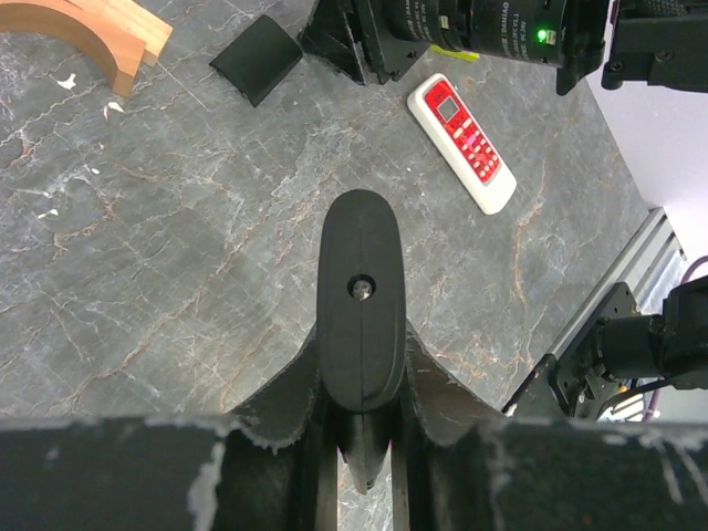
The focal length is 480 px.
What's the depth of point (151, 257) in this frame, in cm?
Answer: 27.3 cm
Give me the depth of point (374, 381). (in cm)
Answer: 7.9 cm
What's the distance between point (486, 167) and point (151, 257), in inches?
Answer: 11.8 in
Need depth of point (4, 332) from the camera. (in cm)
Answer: 23.0 cm
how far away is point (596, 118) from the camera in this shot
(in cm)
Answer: 62.4 cm
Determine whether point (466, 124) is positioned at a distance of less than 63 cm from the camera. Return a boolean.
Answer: true
